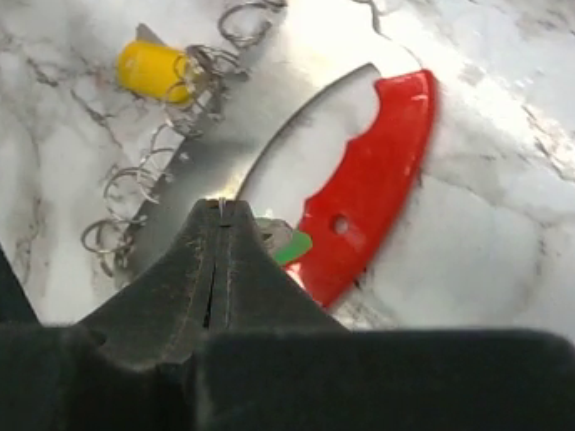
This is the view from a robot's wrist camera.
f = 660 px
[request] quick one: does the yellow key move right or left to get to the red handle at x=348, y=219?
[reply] right
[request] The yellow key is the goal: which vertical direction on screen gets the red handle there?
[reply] up
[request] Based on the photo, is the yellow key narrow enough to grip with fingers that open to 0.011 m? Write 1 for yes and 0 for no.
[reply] 0
